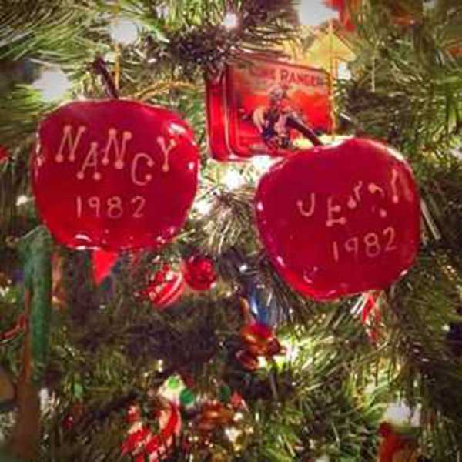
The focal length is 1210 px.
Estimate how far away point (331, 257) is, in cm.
51.9
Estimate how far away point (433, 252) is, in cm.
60.9
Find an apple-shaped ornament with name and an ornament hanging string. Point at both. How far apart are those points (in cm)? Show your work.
Apple-shaped ornament with name: pixel (340, 218), depth ≈ 51.5 cm
Ornament hanging string: pixel (332, 78), depth ≈ 60.4 cm
Gap in the image plane ≈ 7.1 cm
Depth gap = 60.4 - 51.5 = 8.9 cm
Straight-line distance = √(gap in the image plane² + depth gap²) = √(7.1² + 8.9²) = 11.4 cm
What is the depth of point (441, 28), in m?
0.59
